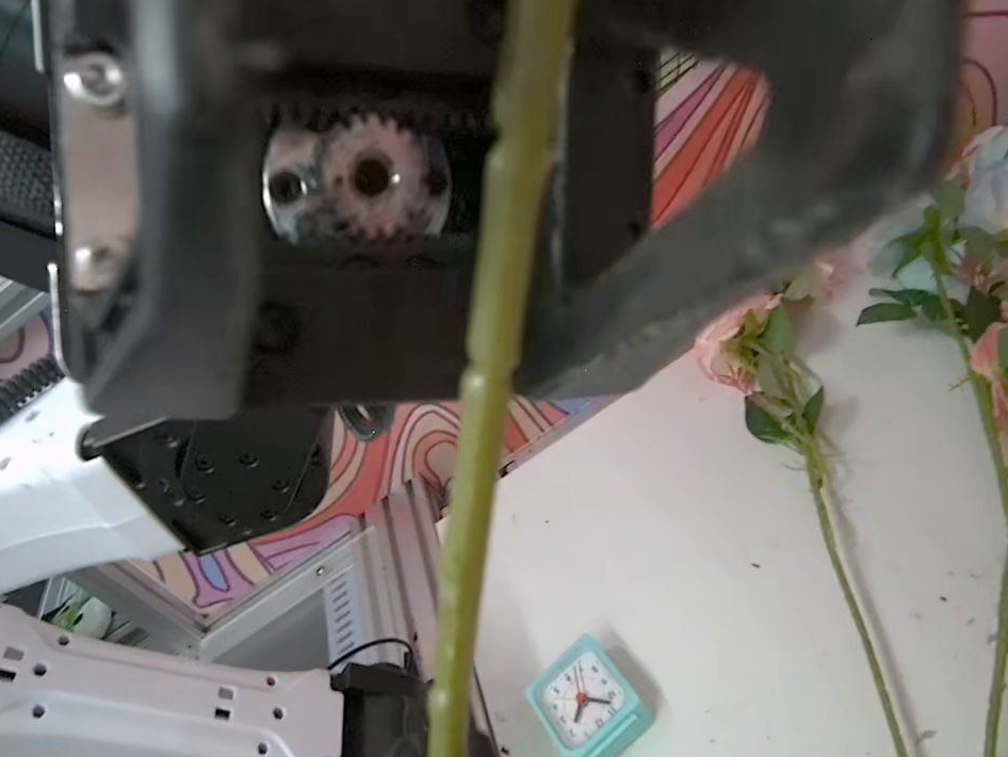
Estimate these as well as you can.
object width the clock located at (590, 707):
6.1 centimeters
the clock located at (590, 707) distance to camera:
46.5 centimeters
